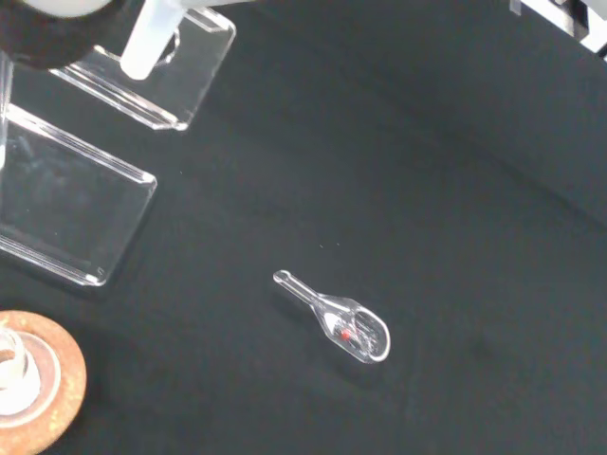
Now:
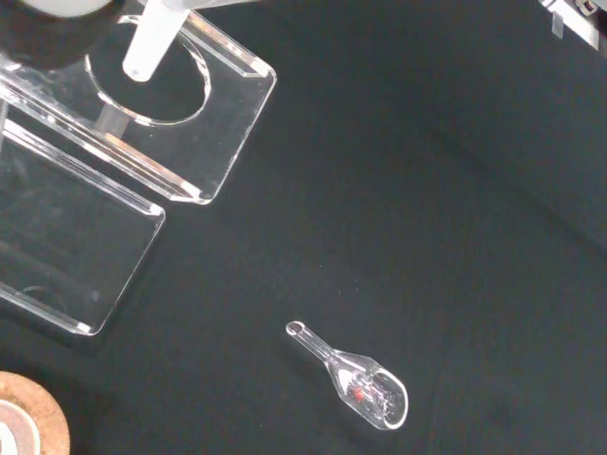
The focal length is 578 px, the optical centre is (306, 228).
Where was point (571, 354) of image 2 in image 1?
[544, 296]
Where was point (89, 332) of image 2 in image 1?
[96, 282]
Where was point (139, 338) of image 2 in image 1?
[141, 288]
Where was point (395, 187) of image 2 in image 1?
[367, 152]
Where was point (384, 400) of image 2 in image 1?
[368, 338]
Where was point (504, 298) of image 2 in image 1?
[476, 248]
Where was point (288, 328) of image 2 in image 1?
[275, 276]
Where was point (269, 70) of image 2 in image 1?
[230, 24]
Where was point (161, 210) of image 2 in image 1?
[153, 178]
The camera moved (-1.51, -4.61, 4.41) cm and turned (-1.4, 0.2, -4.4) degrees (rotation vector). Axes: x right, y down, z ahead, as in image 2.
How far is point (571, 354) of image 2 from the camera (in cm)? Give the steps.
In image 1: (544, 296)
Lens distortion: small
Without the rotation = (544, 296) rotated by (1.4, -0.2, 4.4) degrees = (536, 300)
Disparity in y = 300 - 354 = -54 px
Pixels from centre = 300 - 228 = 72 px
Depth = (focal length * move down - pixels from centre * move ahead) / disparity = (578 * (-4.61) - 72 * 4.41) / (-54) = (-2664.58 - 317.52) / (-54) = -2982.1 / (-54) = 55.2 cm
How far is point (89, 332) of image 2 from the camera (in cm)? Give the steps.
In image 1: (96, 282)
Lens distortion: small
Without the rotation = (96, 282) rotated by (1.4, -0.2, 4.4) degrees = (91, 252)
Disparity in y = 252 - 332 = -80 px
Pixels from centre = 252 - 228 = 24 px
Depth = (focal length * move down - pixels from centre * move ahead) / disparity = (578 * (-4.61) - 24 * 4.41) / (-80) = (-2664.58 - 105.84) / (-80) = -2770.42 / (-80) = 34.6 cm
